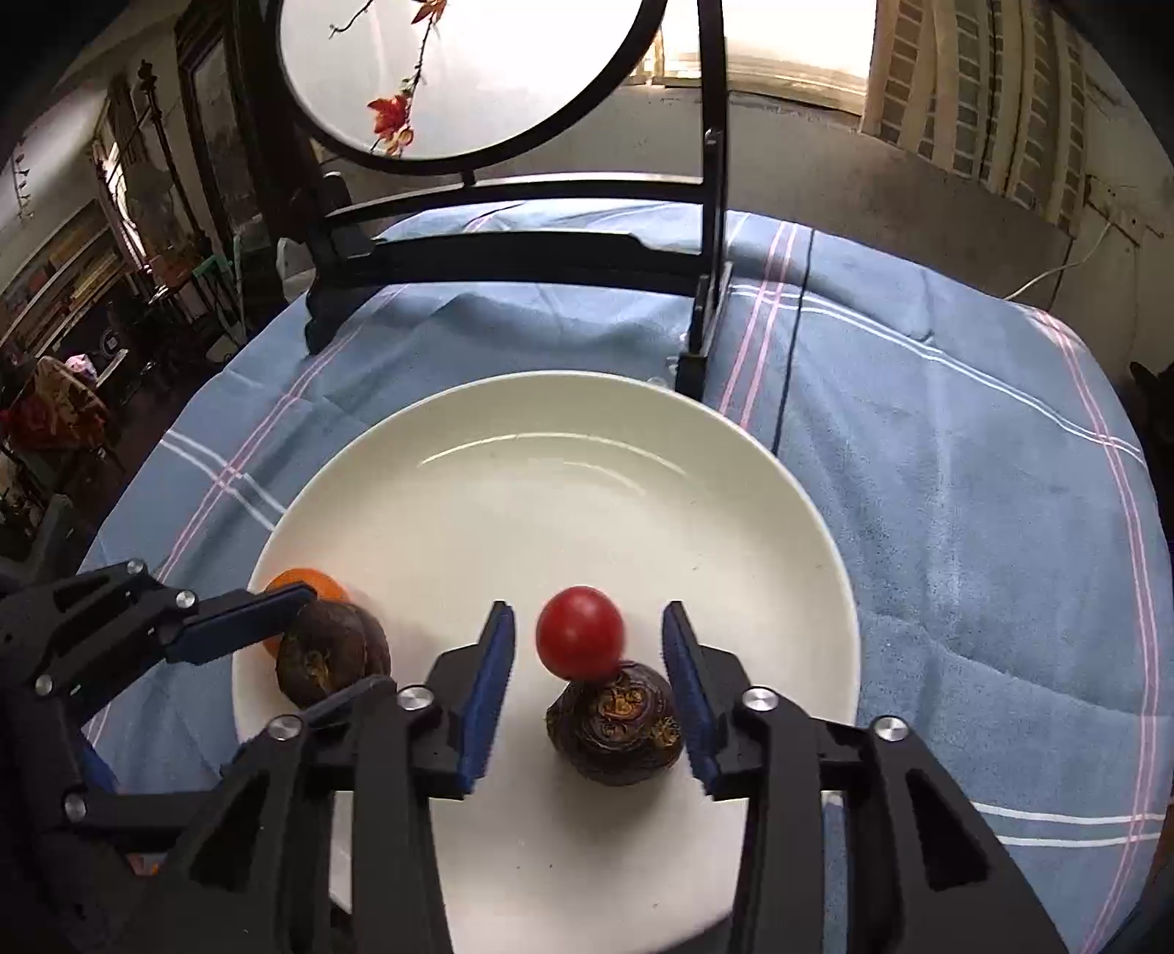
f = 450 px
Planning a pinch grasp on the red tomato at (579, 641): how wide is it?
Approximately 2.8 cm.
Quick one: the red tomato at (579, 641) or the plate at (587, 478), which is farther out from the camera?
The plate.
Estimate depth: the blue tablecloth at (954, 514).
Approximately 18.7 cm.
